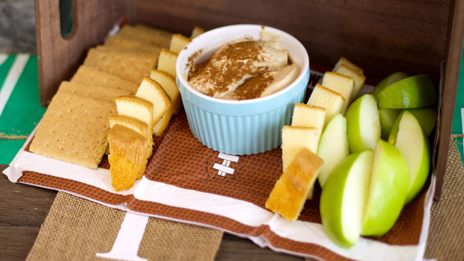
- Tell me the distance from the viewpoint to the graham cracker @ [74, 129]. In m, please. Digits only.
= 0.502
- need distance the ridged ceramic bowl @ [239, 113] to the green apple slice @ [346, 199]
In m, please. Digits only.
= 0.097
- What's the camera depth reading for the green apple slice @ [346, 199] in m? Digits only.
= 0.412
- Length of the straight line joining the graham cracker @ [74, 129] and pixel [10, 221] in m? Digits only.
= 0.085
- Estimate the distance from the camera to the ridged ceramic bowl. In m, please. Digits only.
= 0.455
